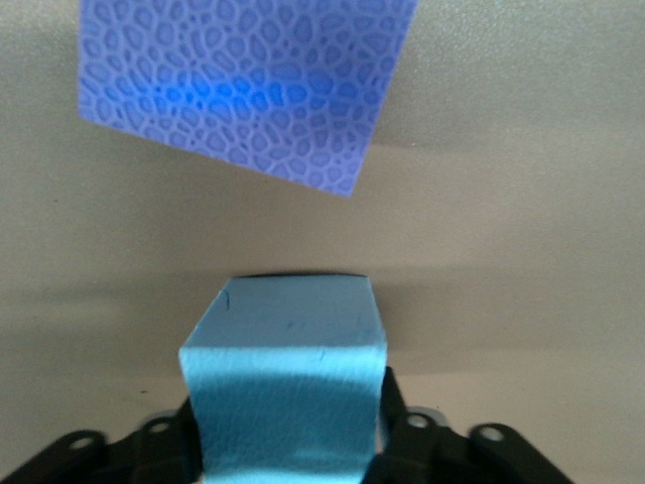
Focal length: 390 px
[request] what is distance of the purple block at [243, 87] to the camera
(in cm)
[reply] Approximately 7.8 centimeters.
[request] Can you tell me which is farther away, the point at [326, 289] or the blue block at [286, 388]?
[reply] The point at [326, 289].
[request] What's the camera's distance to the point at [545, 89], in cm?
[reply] Approximately 13.9 centimeters.
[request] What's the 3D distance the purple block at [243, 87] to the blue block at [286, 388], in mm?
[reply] Approximately 86 millimeters.
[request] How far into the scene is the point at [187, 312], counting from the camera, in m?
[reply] Approximately 0.192 meters.
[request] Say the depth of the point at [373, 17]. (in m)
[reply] Approximately 0.071 meters.
